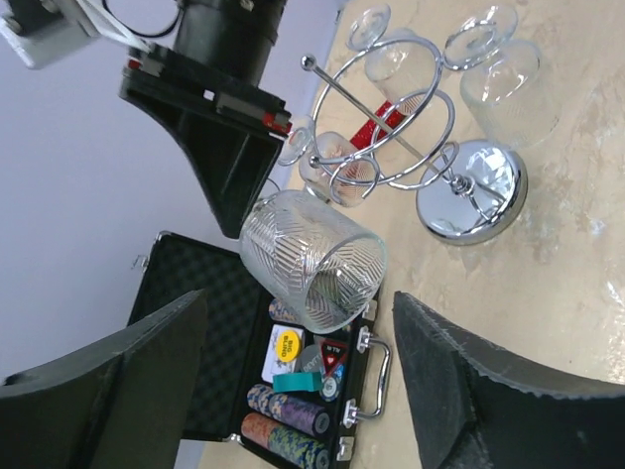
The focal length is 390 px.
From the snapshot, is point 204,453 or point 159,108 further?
point 204,453

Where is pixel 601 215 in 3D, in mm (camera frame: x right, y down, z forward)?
(304, -20, 397)

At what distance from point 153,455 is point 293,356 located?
51.4 cm

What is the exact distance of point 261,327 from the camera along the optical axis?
0.664 metres

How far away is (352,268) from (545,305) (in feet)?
0.922

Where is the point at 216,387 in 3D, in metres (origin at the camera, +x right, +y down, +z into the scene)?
(-0.155, 0.248, 0.625)

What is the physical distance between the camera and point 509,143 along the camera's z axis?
365 millimetres

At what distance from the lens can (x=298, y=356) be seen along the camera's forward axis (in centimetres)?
59.7

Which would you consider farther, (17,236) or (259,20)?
(17,236)

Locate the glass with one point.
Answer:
(313,257)

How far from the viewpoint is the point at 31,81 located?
572 millimetres

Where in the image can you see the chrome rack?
(393, 145)

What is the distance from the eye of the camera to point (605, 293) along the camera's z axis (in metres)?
0.371

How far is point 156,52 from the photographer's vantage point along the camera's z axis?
19.9 centimetres

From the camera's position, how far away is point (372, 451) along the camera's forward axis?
484mm

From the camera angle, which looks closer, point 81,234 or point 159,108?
point 159,108

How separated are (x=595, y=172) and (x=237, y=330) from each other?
55.1 centimetres

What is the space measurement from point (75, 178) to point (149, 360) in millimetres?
626

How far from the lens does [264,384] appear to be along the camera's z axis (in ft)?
2.043
